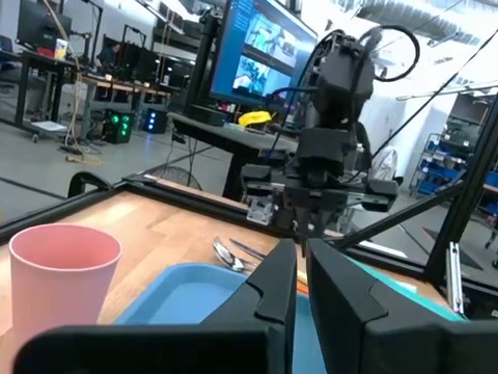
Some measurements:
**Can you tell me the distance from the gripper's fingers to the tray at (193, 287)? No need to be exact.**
roughly 395 mm

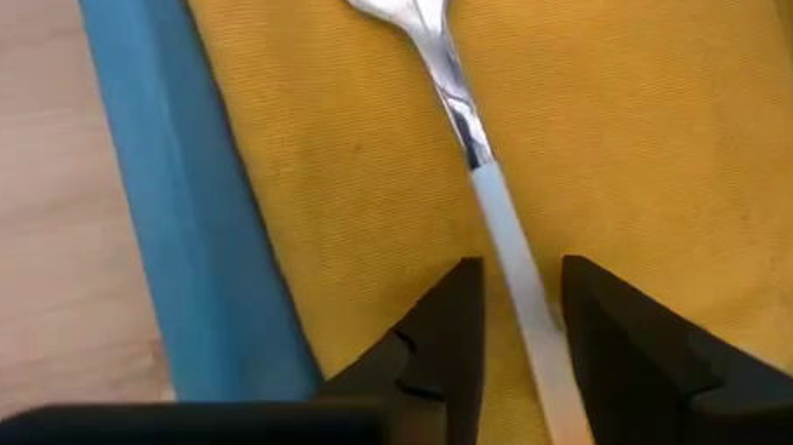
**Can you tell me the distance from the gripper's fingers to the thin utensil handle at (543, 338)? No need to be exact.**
roughly 13 mm

